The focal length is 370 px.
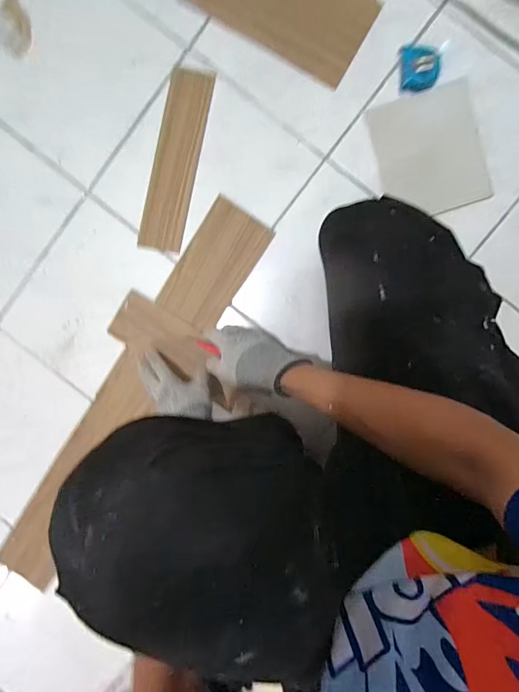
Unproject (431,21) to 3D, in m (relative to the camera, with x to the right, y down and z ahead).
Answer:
(0.283, -0.533, 0.614)

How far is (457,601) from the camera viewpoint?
0.261 m

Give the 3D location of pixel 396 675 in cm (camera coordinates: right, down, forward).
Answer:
(8.8, 21.2, 24.0)

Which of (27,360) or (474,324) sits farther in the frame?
(27,360)

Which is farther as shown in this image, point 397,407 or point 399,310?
point 399,310

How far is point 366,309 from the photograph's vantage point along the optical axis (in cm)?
49.8

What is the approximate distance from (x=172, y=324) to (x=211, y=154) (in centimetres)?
30.4

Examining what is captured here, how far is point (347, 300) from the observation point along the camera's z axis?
52.4cm

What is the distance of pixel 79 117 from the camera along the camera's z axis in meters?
0.661

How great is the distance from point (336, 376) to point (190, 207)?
41.3 centimetres

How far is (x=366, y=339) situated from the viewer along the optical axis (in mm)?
495

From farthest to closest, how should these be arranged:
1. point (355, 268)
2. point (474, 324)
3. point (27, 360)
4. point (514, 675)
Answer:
point (27, 360)
point (355, 268)
point (474, 324)
point (514, 675)

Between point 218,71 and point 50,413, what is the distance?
694mm

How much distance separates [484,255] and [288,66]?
0.469m

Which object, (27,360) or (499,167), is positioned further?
(27,360)

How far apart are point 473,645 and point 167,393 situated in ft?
1.544

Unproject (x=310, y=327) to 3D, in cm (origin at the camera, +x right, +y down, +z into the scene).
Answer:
(9.2, -3.2, 66.7)

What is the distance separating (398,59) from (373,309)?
453mm

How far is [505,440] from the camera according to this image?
0.348 meters

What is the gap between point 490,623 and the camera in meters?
0.238

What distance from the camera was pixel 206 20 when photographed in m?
0.652

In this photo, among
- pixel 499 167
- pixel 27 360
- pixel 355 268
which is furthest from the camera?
pixel 27 360

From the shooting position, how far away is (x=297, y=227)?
0.648 m
